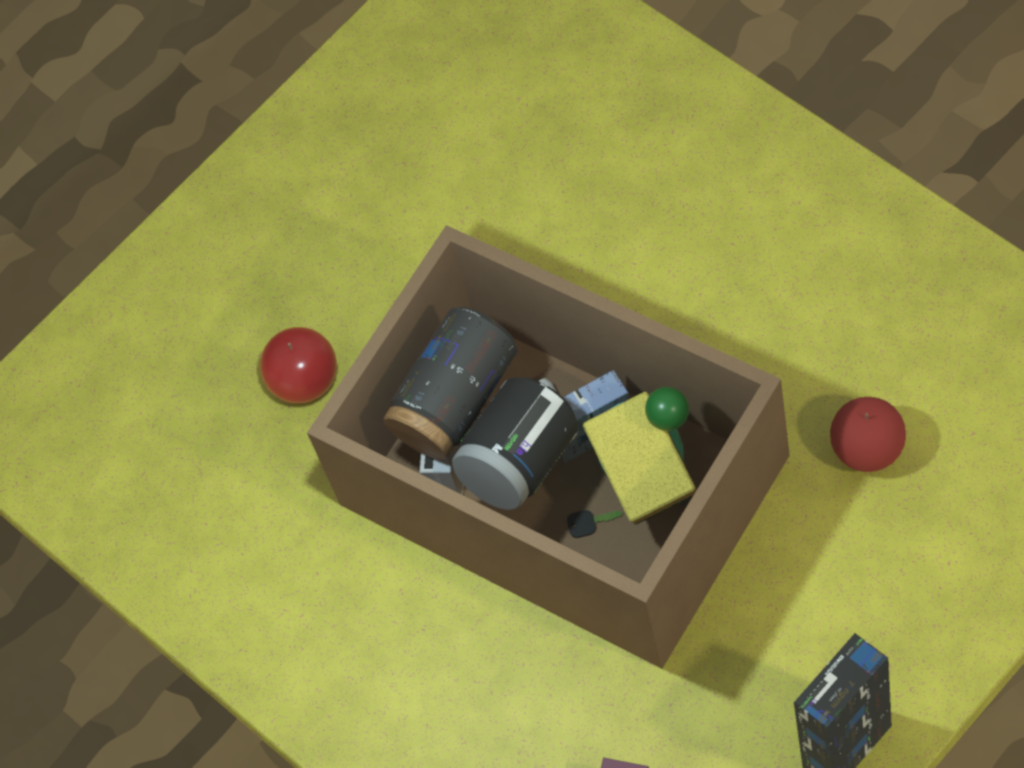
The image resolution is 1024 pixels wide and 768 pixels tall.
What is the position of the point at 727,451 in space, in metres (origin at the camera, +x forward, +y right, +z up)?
(2.612, 0.203, -0.064)

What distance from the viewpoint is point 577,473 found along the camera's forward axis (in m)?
2.81

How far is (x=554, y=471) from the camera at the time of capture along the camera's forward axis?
9.232 feet

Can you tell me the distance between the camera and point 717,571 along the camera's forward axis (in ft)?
8.96

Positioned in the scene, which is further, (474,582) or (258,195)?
(258,195)

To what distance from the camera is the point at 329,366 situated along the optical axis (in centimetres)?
285.1

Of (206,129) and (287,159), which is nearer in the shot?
(287,159)

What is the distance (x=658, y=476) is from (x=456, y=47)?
2.076 ft

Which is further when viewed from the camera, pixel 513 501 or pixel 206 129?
pixel 206 129

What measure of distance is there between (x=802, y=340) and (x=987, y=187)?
1006 mm

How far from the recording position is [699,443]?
110.47 inches

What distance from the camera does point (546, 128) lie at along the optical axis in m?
3.01

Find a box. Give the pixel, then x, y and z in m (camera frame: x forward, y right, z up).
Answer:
(845,707), at (2.473, 0.298, -0.289)

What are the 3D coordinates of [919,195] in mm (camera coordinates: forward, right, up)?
(2905, 427, 198)

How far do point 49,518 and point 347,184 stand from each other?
0.49 meters

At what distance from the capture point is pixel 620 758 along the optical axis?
2668 mm

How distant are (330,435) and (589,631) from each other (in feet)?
1.06

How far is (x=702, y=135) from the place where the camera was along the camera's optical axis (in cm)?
297.5
